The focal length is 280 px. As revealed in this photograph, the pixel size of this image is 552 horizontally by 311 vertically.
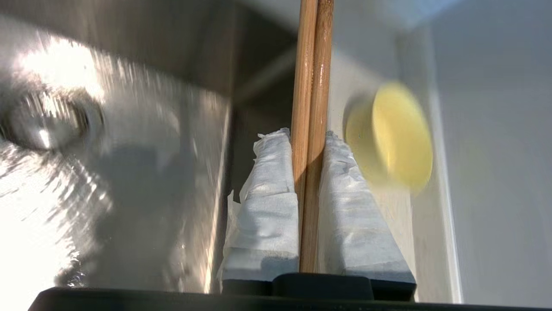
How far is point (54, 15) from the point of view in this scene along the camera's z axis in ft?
1.130

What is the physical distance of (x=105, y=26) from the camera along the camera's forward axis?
1.171 feet

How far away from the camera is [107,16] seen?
0.339 metres

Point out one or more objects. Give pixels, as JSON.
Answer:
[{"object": "pale-yellow bowl", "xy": [390, 136]}]

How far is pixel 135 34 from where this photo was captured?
0.367 metres

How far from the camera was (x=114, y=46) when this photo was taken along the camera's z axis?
1.283 ft

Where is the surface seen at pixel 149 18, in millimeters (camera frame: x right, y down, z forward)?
(-157, -170, 343)

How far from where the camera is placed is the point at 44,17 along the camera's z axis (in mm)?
349

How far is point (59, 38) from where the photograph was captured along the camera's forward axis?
1.252ft

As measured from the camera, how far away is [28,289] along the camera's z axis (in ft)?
1.048
